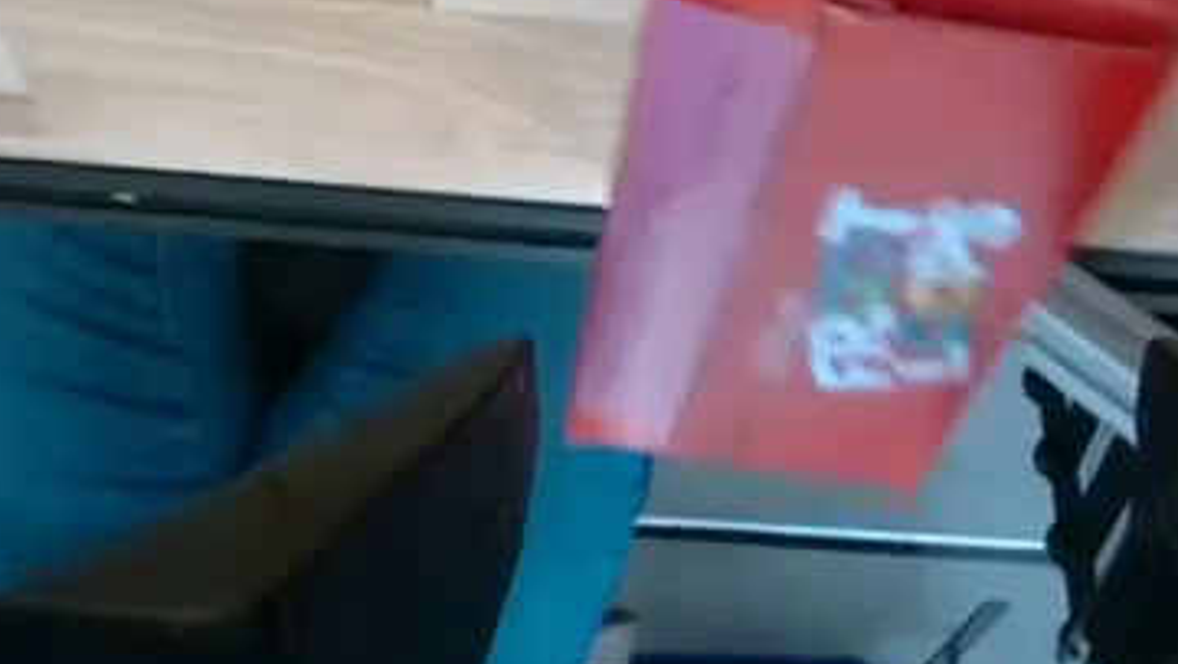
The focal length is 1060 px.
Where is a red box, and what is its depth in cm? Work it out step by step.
Location: (924, 17)
Opposite edges: (652, 1), (1156, 100)
Span in pixels = √((1156 − 652)² + (100 − 1)²) = 514 px
Actual span ≈ 4.4 cm
Depth = focal length × actual span / span in pixels = 1060 × 4.4 / 514 = 9.1 cm
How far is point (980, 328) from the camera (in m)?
0.110
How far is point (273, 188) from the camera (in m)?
0.269
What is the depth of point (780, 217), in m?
0.101
